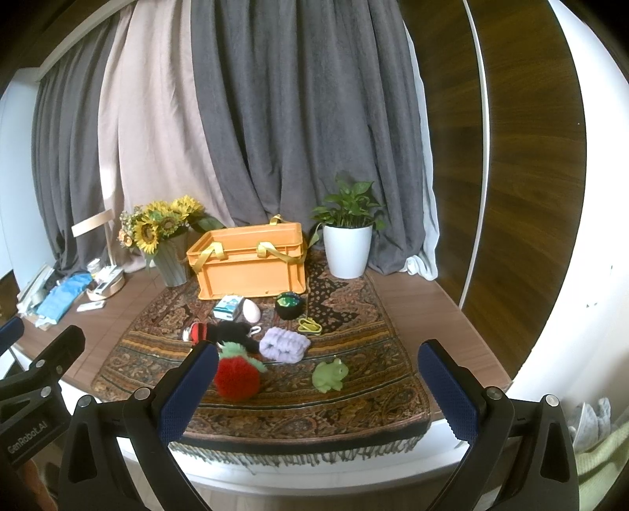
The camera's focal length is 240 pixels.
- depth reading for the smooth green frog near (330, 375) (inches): 14.1
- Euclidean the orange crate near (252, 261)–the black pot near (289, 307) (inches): 6.0
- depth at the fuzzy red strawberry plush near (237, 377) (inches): 12.9
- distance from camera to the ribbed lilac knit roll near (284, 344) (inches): 15.9
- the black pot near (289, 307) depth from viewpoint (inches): 20.0
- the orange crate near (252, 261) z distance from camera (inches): 22.4
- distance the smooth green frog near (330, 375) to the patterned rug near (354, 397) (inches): 2.1
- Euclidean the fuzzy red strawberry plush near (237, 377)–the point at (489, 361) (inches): 18.6
